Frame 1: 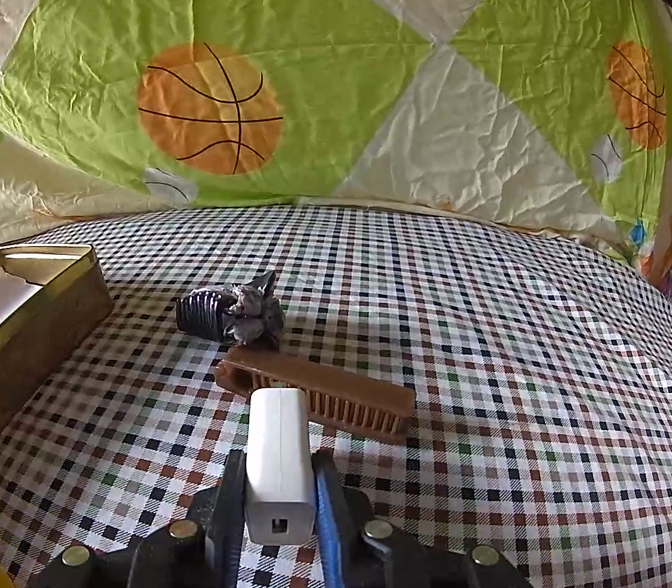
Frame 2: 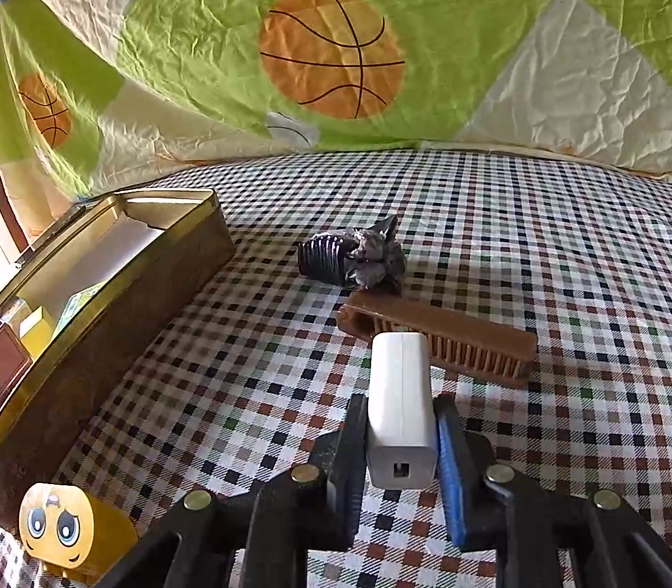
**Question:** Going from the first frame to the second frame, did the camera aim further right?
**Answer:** No.

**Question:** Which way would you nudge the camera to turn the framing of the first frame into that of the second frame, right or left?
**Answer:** Left.

